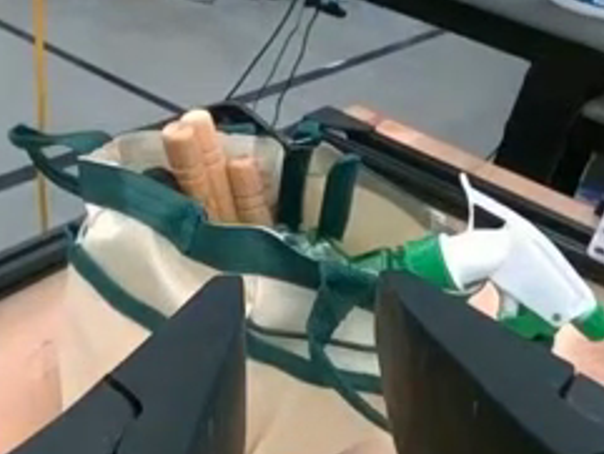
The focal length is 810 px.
What's the depth to pixel (459, 84)? In mm, please. Roughly is fine. Leave out the unit.
4022

What's the distance from my viewpoint to pixel (520, 38)? In mm, please. Roughly is fine. Leave out the unit.
1036

Determine whether pixel (131, 18) is located at a distance greater than 2000 mm from the camera. Yes or no?
yes

How far away from the viewer does pixel (144, 289) sit? In mm, please. Roughly is fine. Leave out the unit.
330

Checking: how far is pixel (424, 16) from my camera right now? In mm, please. Roughly is fine. Leave out the unit.
1088

Depth comparison between pixel (530, 109) and pixel (317, 184): which is farther?
pixel (530, 109)

How far is pixel (144, 289) to pixel (520, 38)? In mm, please. Roughly is fine. Leave out the unit.
826

